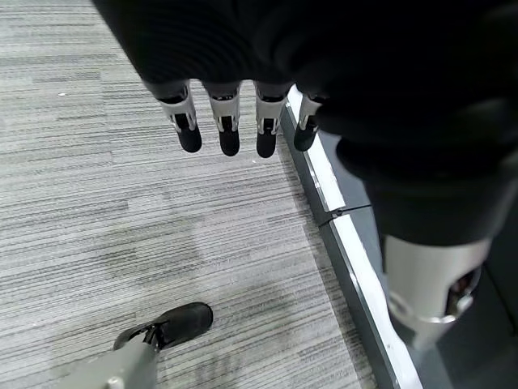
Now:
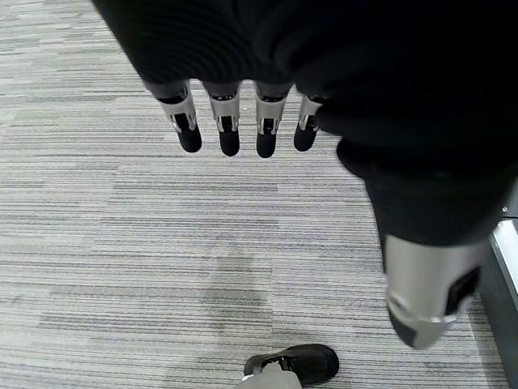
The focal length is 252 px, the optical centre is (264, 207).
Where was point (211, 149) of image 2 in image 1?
[15, 163]
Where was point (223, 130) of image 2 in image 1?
on the gripper
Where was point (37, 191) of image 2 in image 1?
out of view
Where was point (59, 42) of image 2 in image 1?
out of view
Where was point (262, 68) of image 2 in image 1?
on the gripper
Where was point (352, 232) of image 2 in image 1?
[225, 238]
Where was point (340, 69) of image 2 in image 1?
on the gripper
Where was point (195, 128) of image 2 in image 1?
on the gripper
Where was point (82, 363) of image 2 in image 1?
out of view
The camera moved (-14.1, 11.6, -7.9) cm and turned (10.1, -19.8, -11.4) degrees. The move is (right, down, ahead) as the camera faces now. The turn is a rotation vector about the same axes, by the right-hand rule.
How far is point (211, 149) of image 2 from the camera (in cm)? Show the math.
Match in image 1: (15, 163)
Lens distortion: small
Without the rotation = (15, 163) rotated by (-10.1, 19.8, 11.4) degrees = (156, 183)
Parallax in x = 156 − 211 = -55 px
Pixels from centre = 156 − 264 = -108 px
Depth = (focal length × move right − pixels from centre × move ahead) / parallax = (252 × (-14.1) − (-108) × (-7.9)) / (-55) = (-3553.2 − 853.2) / (-55) = -4406.4 / (-55) = 80.1 cm
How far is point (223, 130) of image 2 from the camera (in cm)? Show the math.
Match in image 1: it moves with the camera, so can't triangulate
Estimated depth ≈ 17.8 cm
